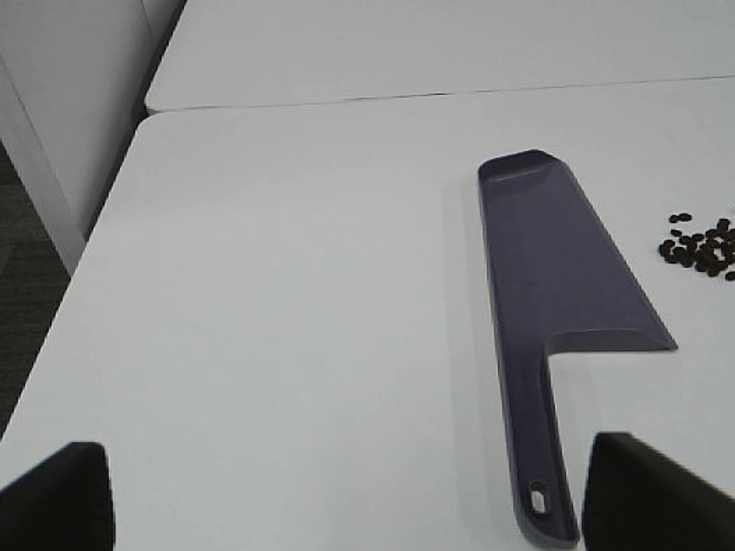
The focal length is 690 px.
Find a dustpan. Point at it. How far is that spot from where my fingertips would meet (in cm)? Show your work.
Where the fingertips would meet: pixel (344, 485), depth ~ 12.1 cm
Dustpan: pixel (557, 267), depth ~ 49.5 cm
Ahead = object depth - fingertip depth = 49.5 - 12.1 = 37.4 cm
Right of the fingertips ~ 15.2 cm
Down from the fingertips ~ -5.9 cm
Straight-line distance = sqrt(ahead**2 + right**2 + down**2) = sqrt(37.4**2 + 15.2**2 + (-5.9)**2) = 40.8 cm
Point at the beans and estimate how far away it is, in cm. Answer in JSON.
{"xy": [713, 250], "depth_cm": 49.9}
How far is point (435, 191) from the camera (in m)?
0.56
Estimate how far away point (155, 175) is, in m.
0.60
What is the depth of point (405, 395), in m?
0.43
